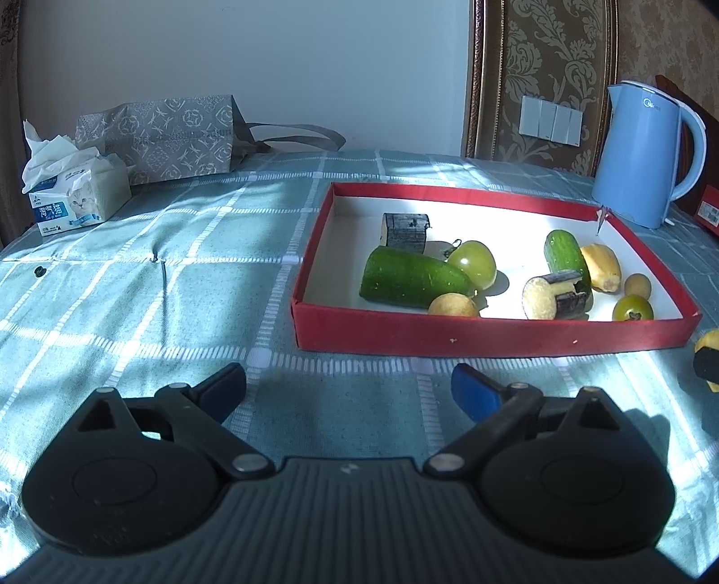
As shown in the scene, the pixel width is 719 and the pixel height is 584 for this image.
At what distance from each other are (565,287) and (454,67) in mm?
608

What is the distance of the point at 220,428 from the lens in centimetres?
7.2

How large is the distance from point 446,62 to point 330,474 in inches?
29.35

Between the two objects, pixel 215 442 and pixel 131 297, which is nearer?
pixel 215 442

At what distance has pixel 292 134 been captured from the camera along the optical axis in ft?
1.738

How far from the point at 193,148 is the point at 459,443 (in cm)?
49.3

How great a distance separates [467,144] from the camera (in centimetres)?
62.2

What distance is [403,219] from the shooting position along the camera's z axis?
0.239m

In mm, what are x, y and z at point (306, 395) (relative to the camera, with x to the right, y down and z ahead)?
(-21, 55, 159)

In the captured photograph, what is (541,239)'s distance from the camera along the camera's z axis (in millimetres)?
290

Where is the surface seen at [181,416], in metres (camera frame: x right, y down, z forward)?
(-0.044, 0.034, 0.074)

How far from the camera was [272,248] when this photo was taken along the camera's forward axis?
27.7cm

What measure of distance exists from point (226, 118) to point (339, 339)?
0.391 metres

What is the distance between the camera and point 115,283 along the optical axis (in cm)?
23.3

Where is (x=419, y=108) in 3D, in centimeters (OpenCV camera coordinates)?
(14.7, -37.5, 63.1)

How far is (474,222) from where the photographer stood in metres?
0.307

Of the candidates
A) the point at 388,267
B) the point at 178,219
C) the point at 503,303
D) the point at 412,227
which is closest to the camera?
the point at 388,267

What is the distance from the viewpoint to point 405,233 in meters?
0.236

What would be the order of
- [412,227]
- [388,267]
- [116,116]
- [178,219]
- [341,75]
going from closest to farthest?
[388,267]
[412,227]
[178,219]
[116,116]
[341,75]

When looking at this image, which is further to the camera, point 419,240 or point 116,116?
point 116,116

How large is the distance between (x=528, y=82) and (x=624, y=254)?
49.8 cm

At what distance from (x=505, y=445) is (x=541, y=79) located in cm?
77.3

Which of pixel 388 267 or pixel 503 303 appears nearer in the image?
pixel 388 267
